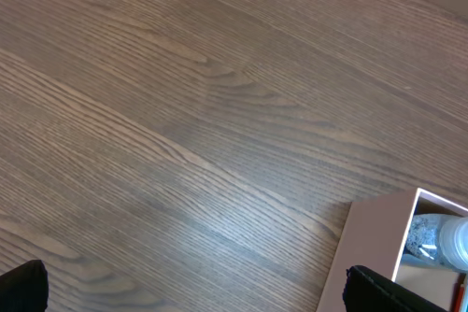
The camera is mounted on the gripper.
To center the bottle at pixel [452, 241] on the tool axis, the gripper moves 8 inches to the right and 3 inches down.
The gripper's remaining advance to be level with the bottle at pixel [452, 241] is 5 inches.
